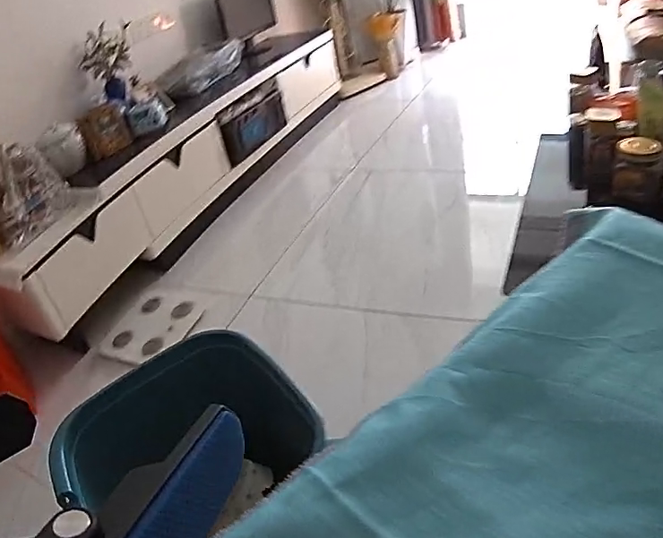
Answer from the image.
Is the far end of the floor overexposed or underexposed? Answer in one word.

Overexposed

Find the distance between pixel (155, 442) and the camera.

45.6 cm

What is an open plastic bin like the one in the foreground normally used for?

Holding trash

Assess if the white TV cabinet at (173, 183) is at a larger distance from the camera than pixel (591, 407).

Yes

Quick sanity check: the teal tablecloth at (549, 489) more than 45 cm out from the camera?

No

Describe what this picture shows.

A bright room with a glossy tiled floor, a long white and black cabinet along the wall, an open bin in the foreground and a blue-green cloth on the right.

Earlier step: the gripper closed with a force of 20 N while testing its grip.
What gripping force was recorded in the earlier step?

The recorded gripping force was 20 N.

